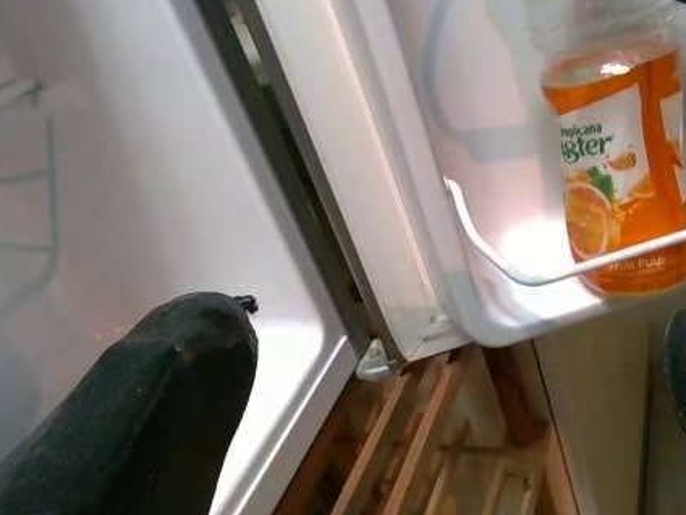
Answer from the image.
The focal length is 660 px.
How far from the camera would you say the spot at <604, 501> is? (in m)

Approx. 0.649 meters

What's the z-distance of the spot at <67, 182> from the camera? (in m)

Approx. 0.408 meters

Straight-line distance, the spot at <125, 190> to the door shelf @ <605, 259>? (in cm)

Approx. 27.0 centimeters

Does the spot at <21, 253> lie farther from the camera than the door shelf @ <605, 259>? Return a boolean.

True

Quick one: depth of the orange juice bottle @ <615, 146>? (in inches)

Approx. 10.0 inches

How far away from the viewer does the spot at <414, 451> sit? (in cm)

Approx. 34.4 centimeters

